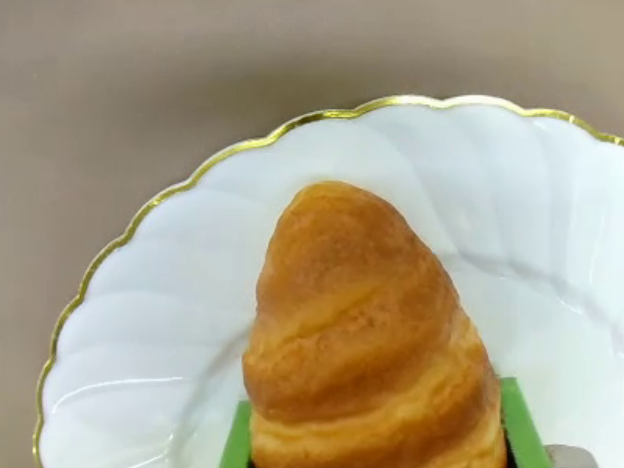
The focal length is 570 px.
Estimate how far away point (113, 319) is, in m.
0.130
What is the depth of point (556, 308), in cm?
13.7
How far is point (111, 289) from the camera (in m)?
0.128
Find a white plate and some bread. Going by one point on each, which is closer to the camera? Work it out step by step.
White plate: pixel (601, 289), depth ≈ 13.6 cm
Bread: pixel (379, 445), depth ≈ 10.6 cm
Compare the depths: 10.6 < 13.6
Closer: bread
